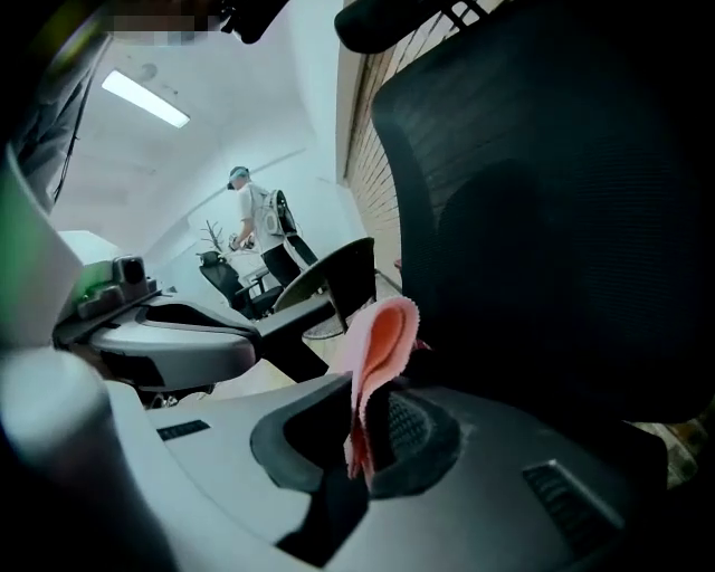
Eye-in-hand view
Operator: Distance to the surface at (295, 219) exceeds distance to the surface at (456, 175) by how much?
Robot: 2.0 m.
Operator: What's the distance from my viewpoint to the surface at (444, 227)?
Robot: 0.2 m.
Operator: Between the surface at (460, 142) and the surface at (379, 248), what's closest to the camera?
Robot: The surface at (460, 142).
Operator: Tell me the distance between the camera and the surface at (235, 305).
Robot: 1.4 m.
